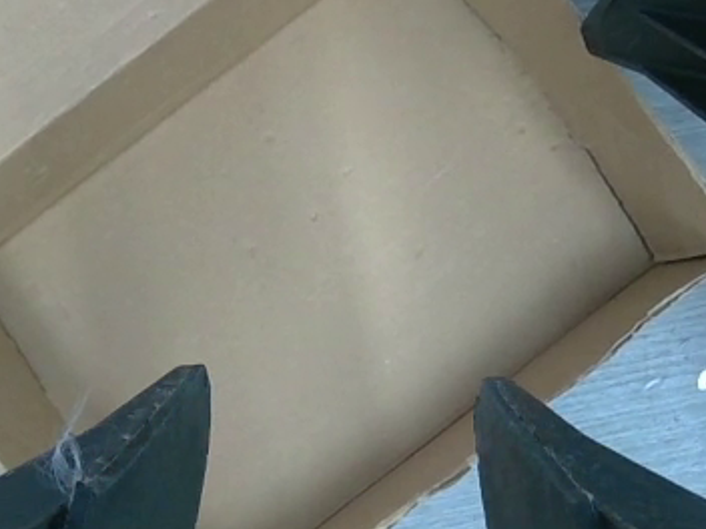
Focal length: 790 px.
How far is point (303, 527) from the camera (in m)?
0.337
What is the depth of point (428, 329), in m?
0.337
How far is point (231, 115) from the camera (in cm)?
33.2
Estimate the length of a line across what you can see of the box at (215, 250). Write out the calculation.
True span: about 20.5 cm
Endpoints: (70, 55), (407, 509)
Span in the image = sqrt((407 - 70)^2 + (509 - 55)^2) = 565 px
